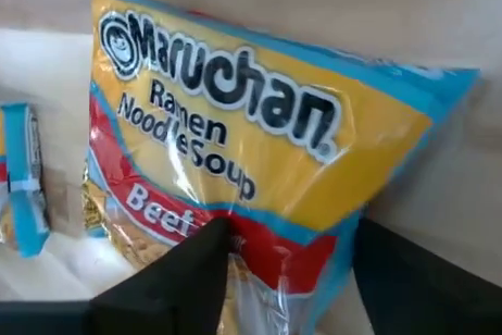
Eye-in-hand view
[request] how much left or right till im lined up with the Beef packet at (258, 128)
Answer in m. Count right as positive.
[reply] -0.011
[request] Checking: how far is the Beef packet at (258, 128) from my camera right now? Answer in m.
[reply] 0.085
